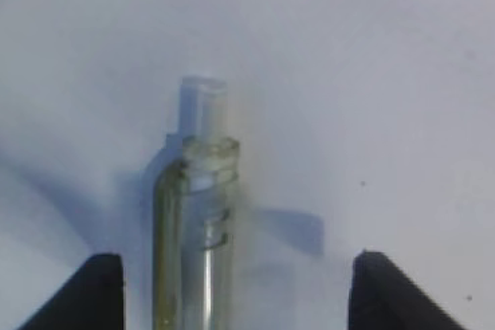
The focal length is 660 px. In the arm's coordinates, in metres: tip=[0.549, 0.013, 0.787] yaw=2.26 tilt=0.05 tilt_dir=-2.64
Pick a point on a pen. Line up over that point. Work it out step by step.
Pen: at (196, 188)
Going straight down, the gripper lands at: (237, 279)
Error right in the picture ≈ -0.008 m
Error up in the picture ≈ 0.021 m
Picture right, in the arm's axes = (cos(yaw), sin(yaw)) = (cos(2.26), sin(2.26)) = (-0.636, 0.772)
Picture up, in the arm's axes = (-sin(yaw), cos(yaw)) = (-0.772, -0.636)
Move = error right × picture right + error up × picture up = -0.008 × (-0.636, 0.772) + 0.021 × (-0.772, -0.636) = (-0.011, -0.020) m
New position = tip + move = (0.549, 0.013) + (-0.011, -0.020) = (0.538, -0.007) m
Length of the move = √((-0.011)² + (-0.020)²) = 0.023 m
Lined up before the move (within 0.02 m)? 0.023 ≥ 0.02, so no
